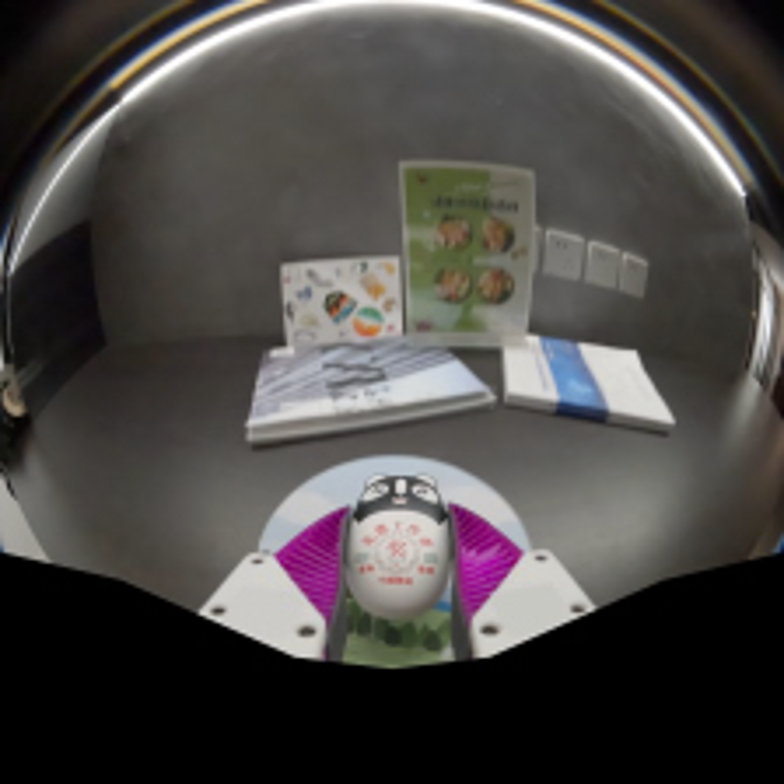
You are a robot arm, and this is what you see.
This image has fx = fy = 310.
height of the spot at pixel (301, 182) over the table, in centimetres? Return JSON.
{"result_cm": 30.9}
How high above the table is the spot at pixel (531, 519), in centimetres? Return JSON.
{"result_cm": 0.0}
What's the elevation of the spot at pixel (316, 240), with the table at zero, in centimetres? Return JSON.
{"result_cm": 19.1}
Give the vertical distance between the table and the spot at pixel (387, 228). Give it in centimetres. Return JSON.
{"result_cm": 20.9}
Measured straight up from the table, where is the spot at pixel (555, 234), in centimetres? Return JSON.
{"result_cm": 23.1}
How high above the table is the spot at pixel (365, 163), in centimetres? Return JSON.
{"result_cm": 33.5}
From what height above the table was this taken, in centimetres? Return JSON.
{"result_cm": 22.4}
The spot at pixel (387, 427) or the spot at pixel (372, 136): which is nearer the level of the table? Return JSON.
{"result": "spot at pixel (387, 427)"}
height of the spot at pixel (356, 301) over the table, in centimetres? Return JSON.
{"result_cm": 7.9}
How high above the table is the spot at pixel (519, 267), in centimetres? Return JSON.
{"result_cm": 16.1}
